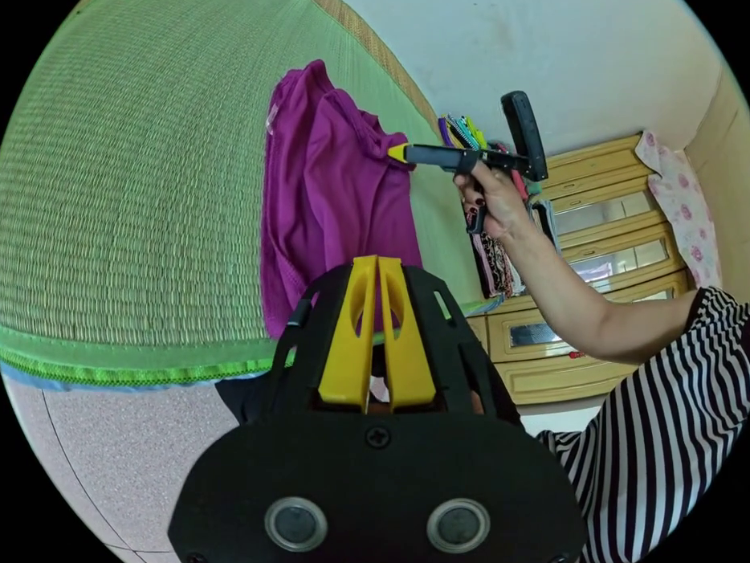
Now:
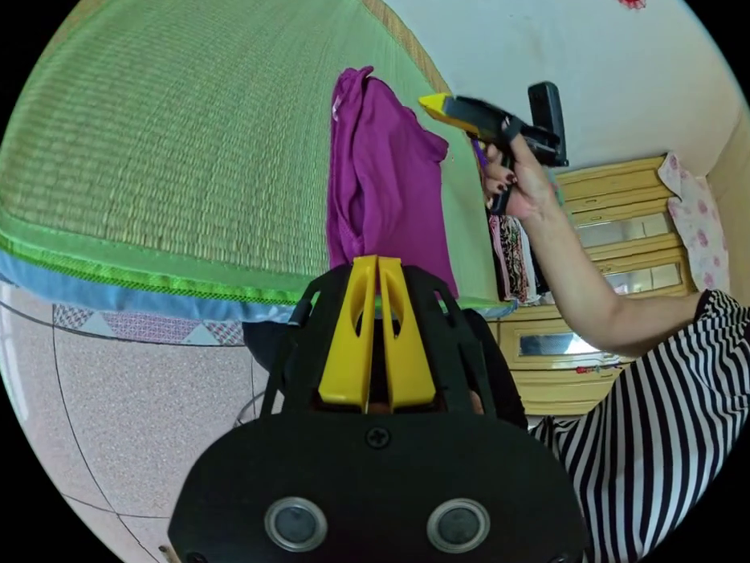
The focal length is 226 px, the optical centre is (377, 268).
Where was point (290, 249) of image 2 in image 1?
[214, 311]
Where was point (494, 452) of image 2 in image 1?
on the gripper
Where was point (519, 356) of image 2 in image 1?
[511, 347]
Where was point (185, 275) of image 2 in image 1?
[104, 365]
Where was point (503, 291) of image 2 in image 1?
[488, 289]
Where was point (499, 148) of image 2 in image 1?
moved
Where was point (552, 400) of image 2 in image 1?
[548, 387]
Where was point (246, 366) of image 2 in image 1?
hidden
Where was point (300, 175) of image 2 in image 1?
[221, 213]
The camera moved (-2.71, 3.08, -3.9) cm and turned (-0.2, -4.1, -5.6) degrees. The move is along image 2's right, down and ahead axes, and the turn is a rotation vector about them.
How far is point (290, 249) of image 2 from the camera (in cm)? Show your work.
Match in image 1: (214, 311)
Lens distortion: too large to triangulate
Depth by eye ≈ 16.0 cm
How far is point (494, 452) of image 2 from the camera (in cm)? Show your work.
Match in image 1: it moves with the camera, so can't triangulate
Depth by eye ≈ 4.1 cm
